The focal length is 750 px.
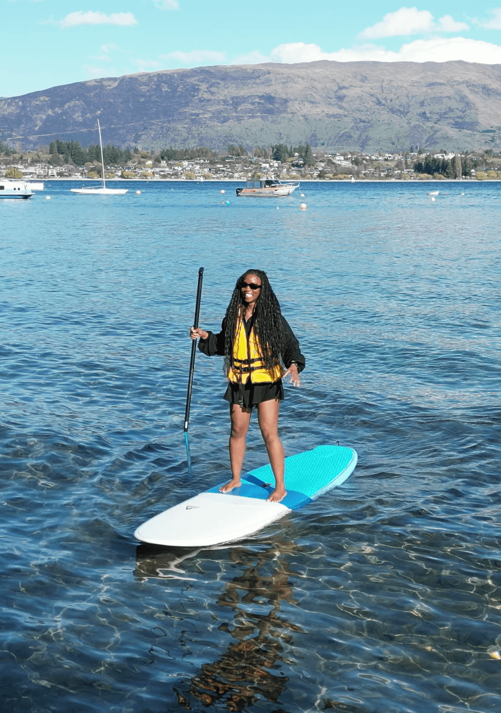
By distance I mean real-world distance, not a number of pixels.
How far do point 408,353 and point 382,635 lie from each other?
10.9m

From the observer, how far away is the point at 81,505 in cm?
871

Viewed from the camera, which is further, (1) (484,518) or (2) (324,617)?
(1) (484,518)

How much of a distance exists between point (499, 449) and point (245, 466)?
3.60 metres

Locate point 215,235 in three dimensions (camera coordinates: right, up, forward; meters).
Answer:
(-2.41, 8.30, 51.47)

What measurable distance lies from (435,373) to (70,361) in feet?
24.5

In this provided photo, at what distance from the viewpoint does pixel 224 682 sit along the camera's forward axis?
5602mm

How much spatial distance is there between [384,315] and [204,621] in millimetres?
16014

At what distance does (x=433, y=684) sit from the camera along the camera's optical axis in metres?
5.64

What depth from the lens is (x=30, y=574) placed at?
278 inches

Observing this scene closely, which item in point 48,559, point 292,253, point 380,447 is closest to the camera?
point 48,559

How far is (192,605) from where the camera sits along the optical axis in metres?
6.62

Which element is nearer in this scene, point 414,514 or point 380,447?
point 414,514

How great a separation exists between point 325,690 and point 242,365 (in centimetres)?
324

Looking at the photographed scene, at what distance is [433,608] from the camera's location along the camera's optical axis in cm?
659

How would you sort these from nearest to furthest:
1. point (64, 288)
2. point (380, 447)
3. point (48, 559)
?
point (48, 559) < point (380, 447) < point (64, 288)

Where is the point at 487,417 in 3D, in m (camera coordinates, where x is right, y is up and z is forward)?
(3.74, -0.96, 11.88)

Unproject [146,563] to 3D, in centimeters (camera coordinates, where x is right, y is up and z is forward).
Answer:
(-102, -202, 735)

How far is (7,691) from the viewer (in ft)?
18.0

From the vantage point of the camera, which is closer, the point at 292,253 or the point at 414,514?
the point at 414,514

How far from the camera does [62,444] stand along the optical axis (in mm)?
10664

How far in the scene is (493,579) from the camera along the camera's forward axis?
7020 mm

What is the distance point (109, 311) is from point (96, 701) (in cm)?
1730
